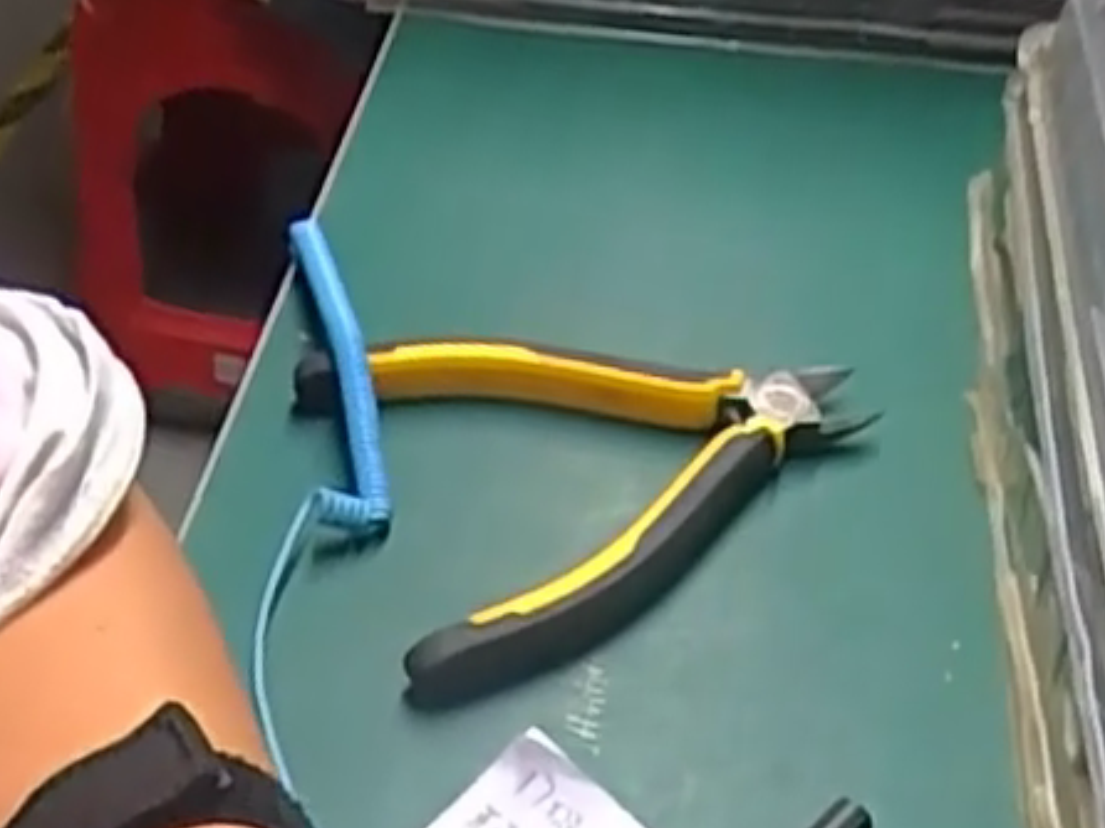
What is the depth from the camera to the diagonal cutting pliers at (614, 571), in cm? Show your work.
Opposite edges: (370, 372), (852, 372)
Physical size across the view: about 12.3 cm
Size in the image = 852 - 370 = 482 px
Focal length: about 1590 px
Distance = focal length * physical size / size in the image = 1590 * 12.3 / 482 = 40.6 cm
